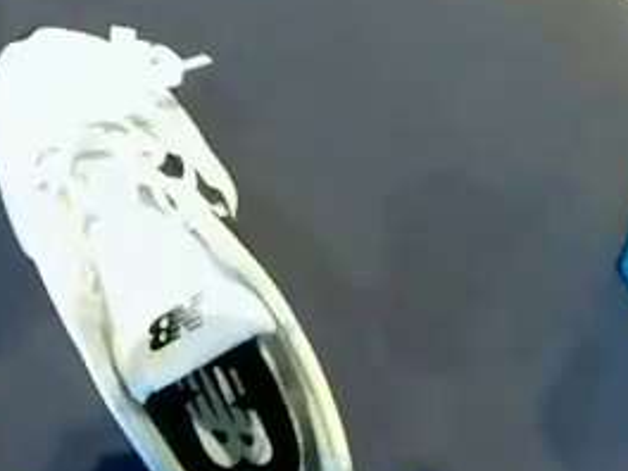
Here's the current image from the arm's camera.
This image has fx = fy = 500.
What depth would a depth sensor at the camera report for the dark insole near x=229, y=417?
A. 14.6 cm B. 20.5 cm
-> B. 20.5 cm
What is the distance between the camera and the spot at x=331, y=203?
A. 15.5 cm B. 8.2 cm C. 29.3 cm D. 55.6 cm
-> C. 29.3 cm
What's the distance to the spot at x=498, y=343 from the camera position?
A. 30.0 cm B. 52.0 cm
-> A. 30.0 cm
What's the spatial distance between the dark insole near x=229, y=417 and the spot at x=495, y=327?
A. 18.3 cm B. 4.2 cm C. 8.8 cm
-> A. 18.3 cm
Depth of the spot at x=269, y=255 from the viewer?
A. 27.6 cm B. 46.0 cm
-> A. 27.6 cm
